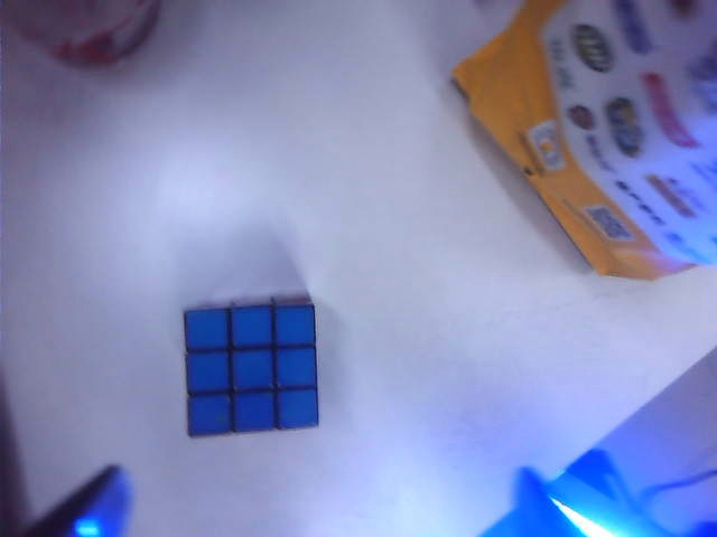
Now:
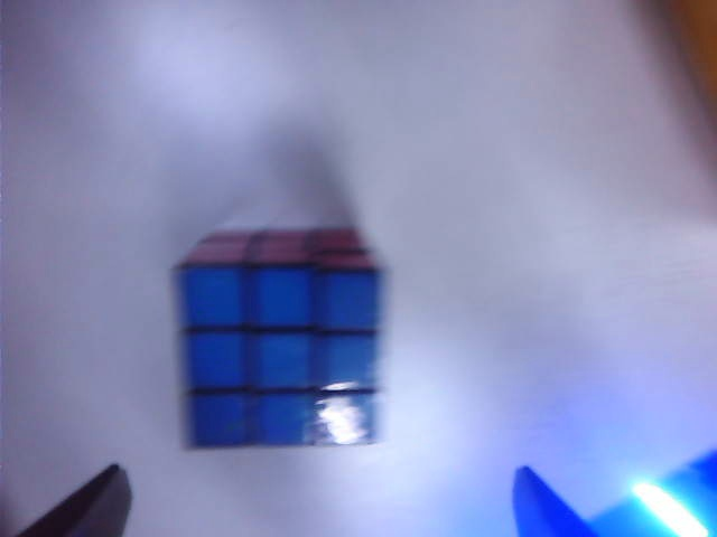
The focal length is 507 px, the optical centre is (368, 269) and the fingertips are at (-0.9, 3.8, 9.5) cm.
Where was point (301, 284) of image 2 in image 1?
[266, 317]
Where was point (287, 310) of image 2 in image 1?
[256, 334]
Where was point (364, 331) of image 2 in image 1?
[308, 346]
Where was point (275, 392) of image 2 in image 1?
[246, 392]
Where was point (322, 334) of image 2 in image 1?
[279, 348]
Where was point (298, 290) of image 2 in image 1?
[264, 320]
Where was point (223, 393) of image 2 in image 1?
[213, 395]
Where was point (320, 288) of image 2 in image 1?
[279, 318]
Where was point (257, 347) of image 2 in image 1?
[237, 361]
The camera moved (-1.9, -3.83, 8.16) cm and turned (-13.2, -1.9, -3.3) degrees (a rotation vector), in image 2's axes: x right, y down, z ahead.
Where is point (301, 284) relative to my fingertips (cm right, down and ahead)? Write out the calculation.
In image 1: (266, 317)
Lens distortion: small
Corrected for the turn = (266, 317) rotated by (13.2, 1.9, 3.3) degrees = (284, 194)
Disparity in y = 194 - 284 = -90 px
Pixels from centre = 194 - 269 = -75 px
Depth = (focal length * move down - pixels from centre * move ahead) / disparity = (507 * (-3.83) - (-75) * 8.16) / (-90) = (-1941.81 - (-612)) / (-90) = -1329.81 / (-90) = 14.8 cm
Right of the camera = (x - centre x) * depth / focal length = (301 - 368) * 14.8 / 507 = -2.0 cm
Down from the camera = (y - centre y) * depth / focal length = (284 - 269) * 14.8 / 507 = 0.4 cm
Offset = (right, down, depth) - fingertips = (-2.0, 0.4, 14.8) - (-0.9, 3.8, 9.5) = (-1.1, -3.4, 5.3) cm
Between the fingers? no
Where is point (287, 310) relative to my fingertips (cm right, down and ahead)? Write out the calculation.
In image 1: (256, 334)
Lens distortion: small
Corrected for the turn = (256, 334) rotated by (13.2, 1.9, 3.3) degrees = (274, 211)
Disparity in y = 211 - 310 = -99 px
Pixels from centre = 211 - 269 = -58 px
Depth = (focal length * move down - pixels from centre * move ahead) / disparity = (507 * (-3.83) - (-58) * 8.16) / (-99) = (-1941.81 - (-473.28)) / (-99) = -1468.53 / (-99) = 14.8 cm
Right of the camera = (x - centre x) * depth / focal length = (287 - 368) * 14.8 / 507 = -2.4 cm
Down from the camera = (y - centre y) * depth / focal length = (310 - 269) * 14.8 / 507 = 1.2 cm
Offset = (right, down, depth) - fingertips = (-2.4, 1.2, 14.8) - (-0.9, 3.8, 9.5) = (-1.5, -2.6, 5.3) cm
Between the fingers? no
